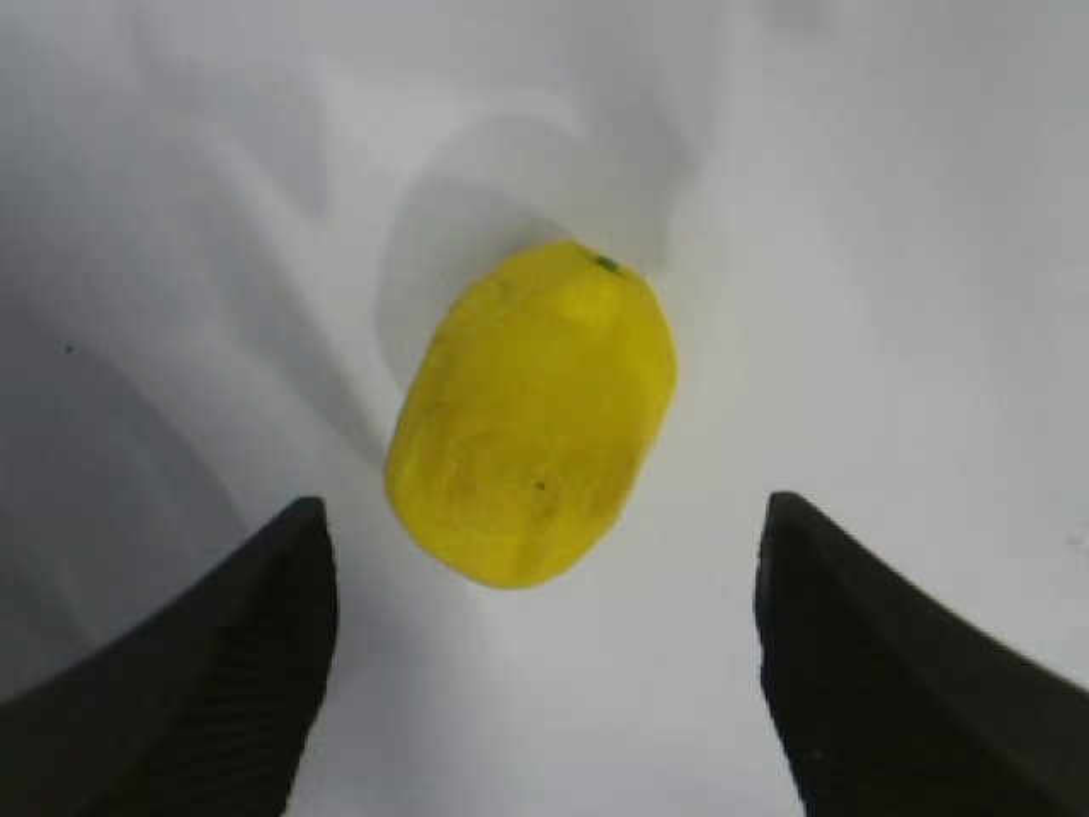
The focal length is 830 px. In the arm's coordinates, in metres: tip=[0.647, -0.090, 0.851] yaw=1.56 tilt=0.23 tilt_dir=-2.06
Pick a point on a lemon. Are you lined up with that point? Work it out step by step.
Lemon: pixel (541, 390)
Going straight down, the gripper lands at: (564, 485)
Error right in the image ≈ -0.005 m
Error up in the image ≈ 0.016 m
Image right, in the arm's axes = (cos(yaw), sin(yaw)) = (cos(1.56), sin(1.56)) = (0.011, 1.000)
Image up, in the arm's axes = (-sin(yaw), cos(yaw)) = (-1.000, 0.011)
Move = error right × image right + error up × image up = -0.005 × (0.011, 1.000) + 0.016 × (-1.000, 0.011) = (-0.016, -0.005) m
Goal = tip + move = (0.647, -0.090) + (-0.016, -0.005) = (0.631, -0.095) m
Distance to move = √((-0.016)² + (-0.005)²) = 0.017 m
Lined up (within 0.02 m)? 0.017 < 0.02, so yes
